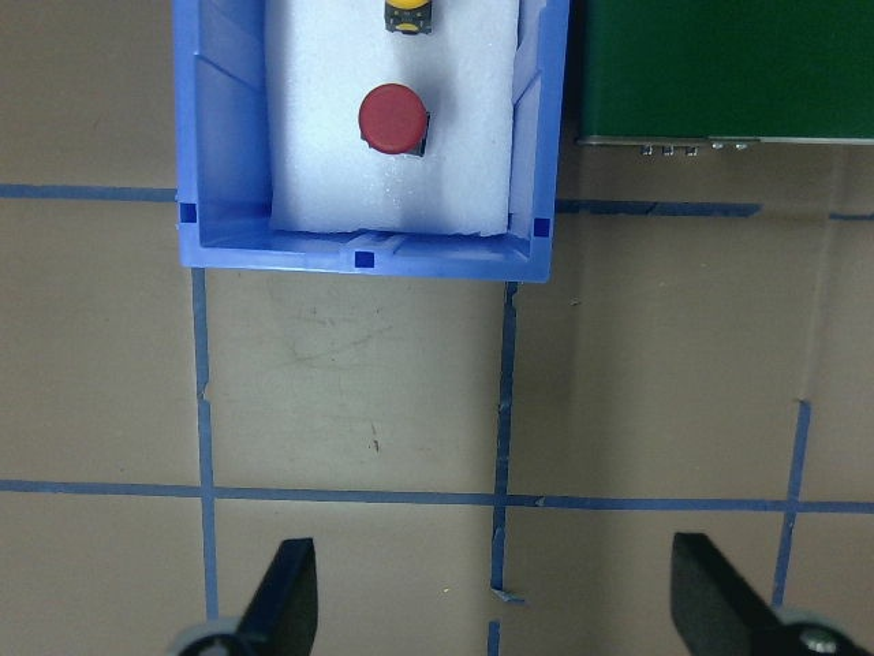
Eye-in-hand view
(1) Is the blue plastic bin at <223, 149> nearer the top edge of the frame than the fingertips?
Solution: Yes.
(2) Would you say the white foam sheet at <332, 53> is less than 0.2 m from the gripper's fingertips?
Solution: No.
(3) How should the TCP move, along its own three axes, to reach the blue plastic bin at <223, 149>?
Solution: 0.137 m left, 0.139 m up, 0.217 m forward.
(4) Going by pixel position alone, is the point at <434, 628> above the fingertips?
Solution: No.
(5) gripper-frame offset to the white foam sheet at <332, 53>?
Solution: 0.085 m left, 0.213 m up, 0.283 m forward.
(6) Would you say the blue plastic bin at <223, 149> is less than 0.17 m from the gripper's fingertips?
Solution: No.
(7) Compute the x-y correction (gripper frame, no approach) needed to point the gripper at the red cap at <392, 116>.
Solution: 0.040 m left, 0.156 m up.
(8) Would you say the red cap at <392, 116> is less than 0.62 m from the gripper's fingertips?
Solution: Yes.
